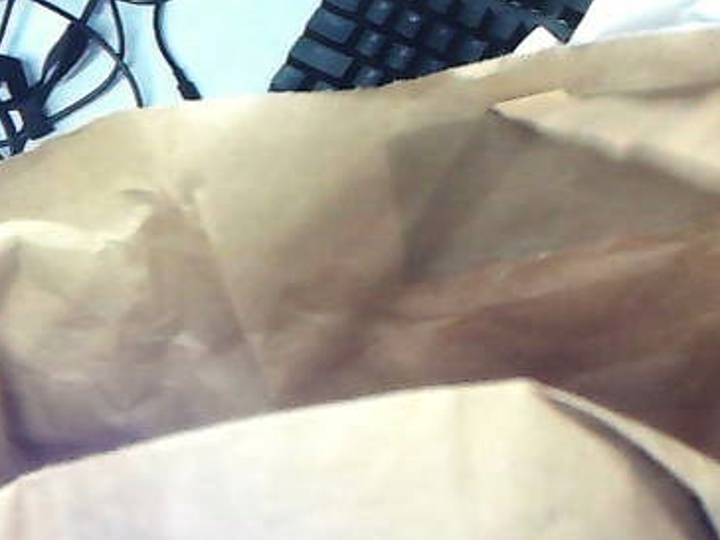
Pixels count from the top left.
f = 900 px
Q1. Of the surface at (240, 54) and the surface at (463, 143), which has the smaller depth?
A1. The surface at (463, 143).

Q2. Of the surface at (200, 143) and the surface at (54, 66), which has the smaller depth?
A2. The surface at (200, 143).

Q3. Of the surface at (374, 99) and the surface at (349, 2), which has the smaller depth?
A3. The surface at (374, 99).

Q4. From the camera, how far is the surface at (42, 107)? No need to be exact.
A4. Roughly 0.53 metres.

